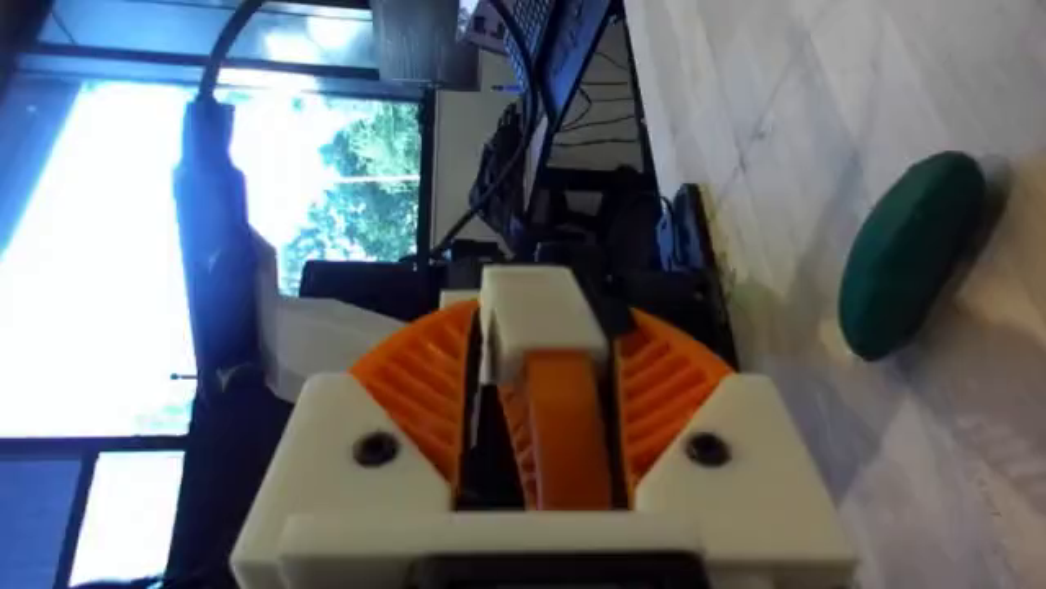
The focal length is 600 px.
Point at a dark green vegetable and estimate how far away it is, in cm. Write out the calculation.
Position in the image: (912, 247)
Endpoints: (845, 337), (974, 160)
Apparent size = √((974 − 845)² + (337 − 160)²) = 219 px
Real size ≈ 8.2 cm
Depth = focal length × real size / apparent size = 600 × 8.2 / 219 = 22.5 cm
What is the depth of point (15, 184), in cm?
254.8
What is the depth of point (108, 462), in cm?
214.5
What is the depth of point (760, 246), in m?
0.37
